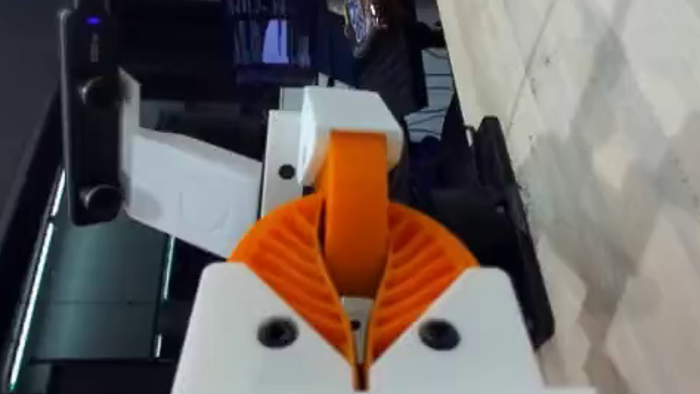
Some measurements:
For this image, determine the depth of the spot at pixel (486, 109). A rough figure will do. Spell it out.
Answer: forty-nine centimetres
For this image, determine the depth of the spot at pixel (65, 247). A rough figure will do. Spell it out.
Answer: three hundred six centimetres
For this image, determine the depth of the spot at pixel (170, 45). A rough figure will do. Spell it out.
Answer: two hundred eighty-nine centimetres
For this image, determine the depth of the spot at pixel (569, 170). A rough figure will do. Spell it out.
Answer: thirty-five centimetres
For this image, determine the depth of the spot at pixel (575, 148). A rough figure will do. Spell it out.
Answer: thirty-four centimetres
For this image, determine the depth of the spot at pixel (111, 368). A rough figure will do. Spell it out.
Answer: one hundred fifty-nine centimetres
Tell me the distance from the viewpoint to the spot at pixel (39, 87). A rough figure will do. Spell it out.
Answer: two hundred forty-five centimetres
